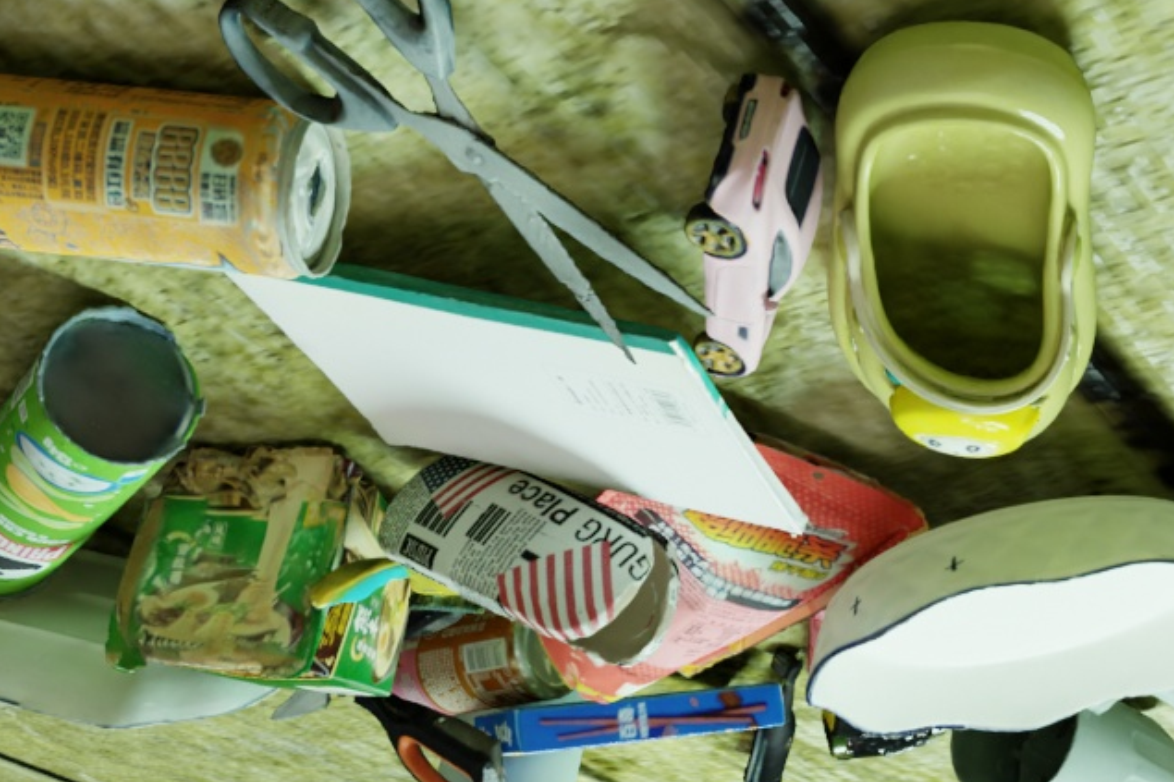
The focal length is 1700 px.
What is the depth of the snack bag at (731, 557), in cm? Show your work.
Opposite edges: (541, 641), (920, 510)
Real size ≈ 18.5 cm
Apparent size = √((920 − 541)² + (641 − 510)²) = 401 px
Depth = focal length × real size / apparent size = 1700 × 18.5 / 401 = 78.4 cm
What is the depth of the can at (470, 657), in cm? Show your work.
Opposite edges: (391, 689), (552, 662)
Real size ≈ 9.2 cm
Apparent size = √((552 − 391)² + (689 − 662)²) = 163 px
Depth = focal length × real size / apparent size = 1700 × 9.2 / 163 = 96.0 cm
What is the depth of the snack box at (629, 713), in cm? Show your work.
Opposite edges: (482, 731), (787, 703)
Real size ≈ 17.2 cm
Apparent size = √((787 − 482)² + (731 − 703)²) = 306 px
Depth = focal length × real size / apparent size = 1700 × 17.2 / 306 = 95.6 cm
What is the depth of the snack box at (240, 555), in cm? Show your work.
Opposite edges: (118, 588), (410, 588)
Real size ≈ 14.3 cm
Apparent size = 410 − 118 = 292 px
Depth = focal length × real size / apparent size = 1700 × 14.3 / 292 = 83.3 cm
